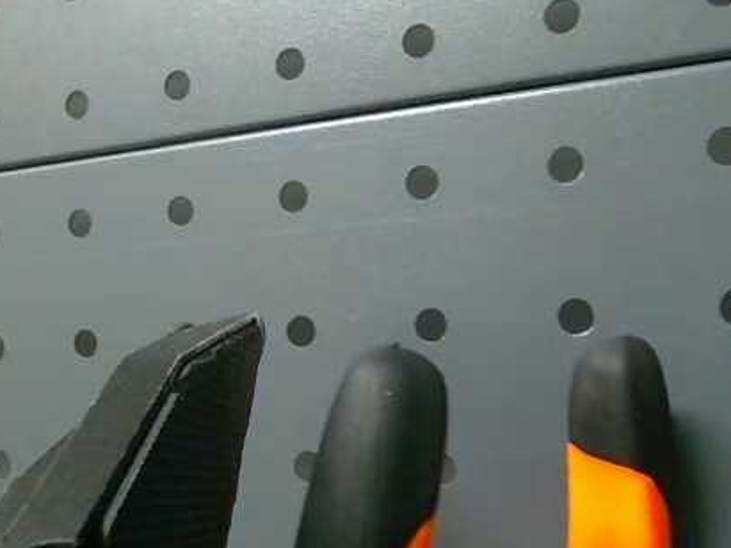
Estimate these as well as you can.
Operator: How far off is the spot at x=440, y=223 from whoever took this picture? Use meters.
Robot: 0.147 meters.
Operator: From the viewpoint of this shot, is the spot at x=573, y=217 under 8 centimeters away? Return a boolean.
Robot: False
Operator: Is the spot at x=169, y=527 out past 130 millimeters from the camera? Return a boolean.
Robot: False
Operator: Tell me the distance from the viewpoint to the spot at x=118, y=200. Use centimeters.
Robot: 17.9 centimeters.
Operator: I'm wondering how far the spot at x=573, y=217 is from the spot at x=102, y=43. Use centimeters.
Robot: 12.5 centimeters.
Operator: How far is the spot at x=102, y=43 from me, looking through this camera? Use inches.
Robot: 7.2 inches.
